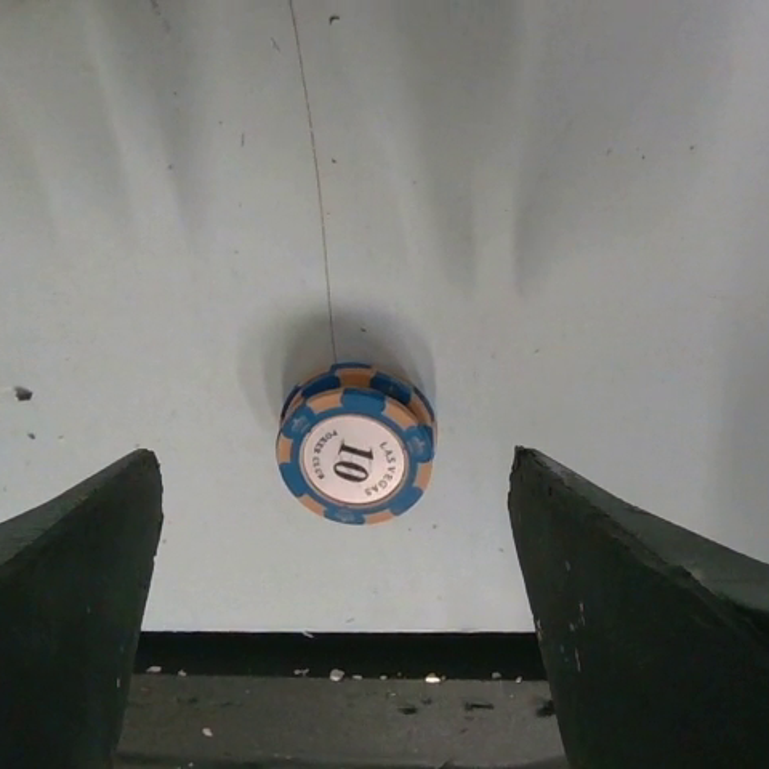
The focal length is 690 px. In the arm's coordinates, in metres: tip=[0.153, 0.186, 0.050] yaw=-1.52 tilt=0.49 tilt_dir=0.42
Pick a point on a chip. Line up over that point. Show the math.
Chip: at (358, 417)
Spot straight below the gripper: (353, 417)
Offset right in the image ~ 0.001 m
Offset up in the image ~ 0.000 m
Image right, in the arm's axes = (cos(yaw), sin(yaw)) = (cos(-1.52), sin(-1.52)) = (0.051, -0.999)
Image up, in the arm's axes = (-sin(yaw), cos(yaw)) = (0.999, 0.051)
Move = offset right * image right + offset up * image up = 0.001 * (0.051, -0.999) + 0.000 * (0.999, 0.051) = (0.000, -0.001) m
New position = tip + move = (0.153, 0.186) + (0.000, -0.001) = (0.153, 0.185) m
Length of the move = sqrt(0.000**2 + (-0.001)**2) = 0.001 m
Already lined up (within 0.02 m)? 0.001 < 0.02, so yes
